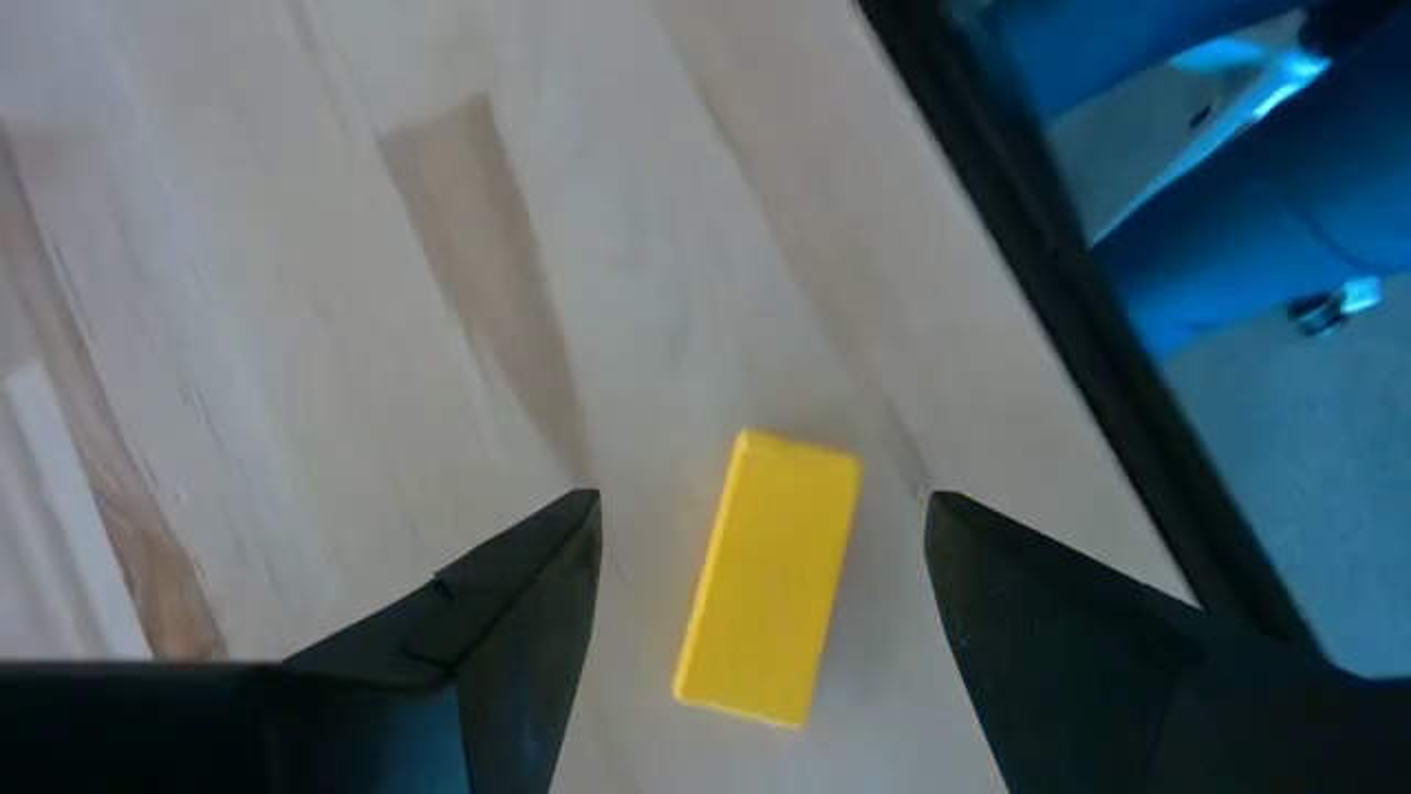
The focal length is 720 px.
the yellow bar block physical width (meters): 0.029
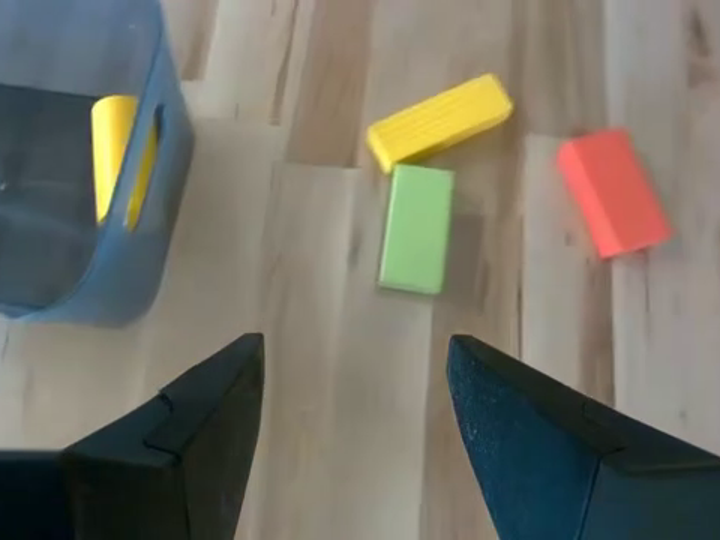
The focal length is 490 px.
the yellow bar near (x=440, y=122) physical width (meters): 0.027
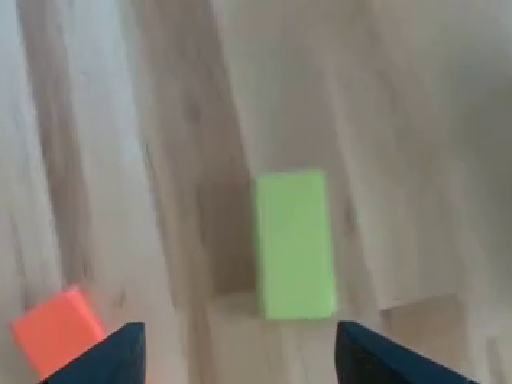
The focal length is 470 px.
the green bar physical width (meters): 0.031
